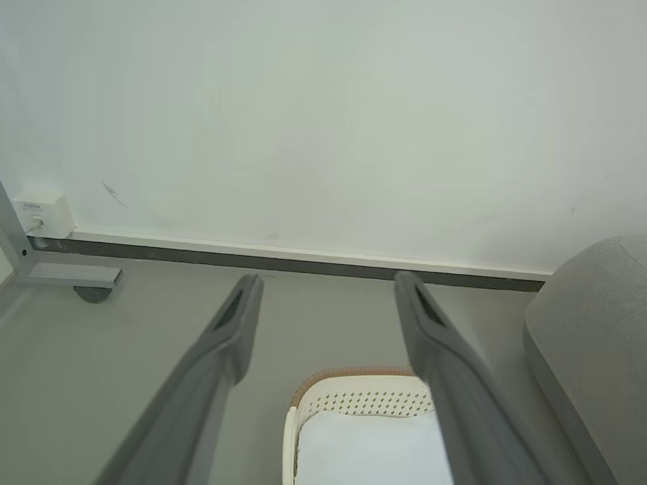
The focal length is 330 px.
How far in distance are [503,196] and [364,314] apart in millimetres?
409

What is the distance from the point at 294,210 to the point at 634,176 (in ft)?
2.48

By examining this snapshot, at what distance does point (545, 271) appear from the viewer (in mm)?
872

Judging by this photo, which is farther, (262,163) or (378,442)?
(262,163)

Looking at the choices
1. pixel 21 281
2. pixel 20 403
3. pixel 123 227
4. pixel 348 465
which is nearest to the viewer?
pixel 348 465

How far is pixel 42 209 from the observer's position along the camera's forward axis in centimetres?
66.9

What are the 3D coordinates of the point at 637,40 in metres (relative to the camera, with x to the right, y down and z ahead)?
(0.546, -0.354, 0.555)

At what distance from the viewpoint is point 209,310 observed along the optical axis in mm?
705

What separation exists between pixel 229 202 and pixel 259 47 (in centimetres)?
30.8

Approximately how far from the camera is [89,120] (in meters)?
0.61

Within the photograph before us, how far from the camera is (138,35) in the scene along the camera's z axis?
0.54m

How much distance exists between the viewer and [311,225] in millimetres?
768

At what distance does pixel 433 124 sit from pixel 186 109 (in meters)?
0.47

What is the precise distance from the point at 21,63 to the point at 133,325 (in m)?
0.51

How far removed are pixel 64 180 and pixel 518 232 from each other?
1.03 meters

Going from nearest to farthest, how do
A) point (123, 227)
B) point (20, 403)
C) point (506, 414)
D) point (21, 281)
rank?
point (506, 414)
point (20, 403)
point (21, 281)
point (123, 227)

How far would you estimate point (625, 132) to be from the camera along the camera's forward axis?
2.137 feet

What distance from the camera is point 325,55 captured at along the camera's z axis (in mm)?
567

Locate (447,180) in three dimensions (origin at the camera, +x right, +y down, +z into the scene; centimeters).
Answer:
(26.7, -13.3, 70.7)

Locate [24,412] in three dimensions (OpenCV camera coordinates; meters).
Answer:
(-0.474, 0.270, 0.485)

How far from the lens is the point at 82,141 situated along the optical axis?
0.64 m

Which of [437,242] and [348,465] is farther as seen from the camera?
[437,242]

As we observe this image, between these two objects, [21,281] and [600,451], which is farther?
[21,281]
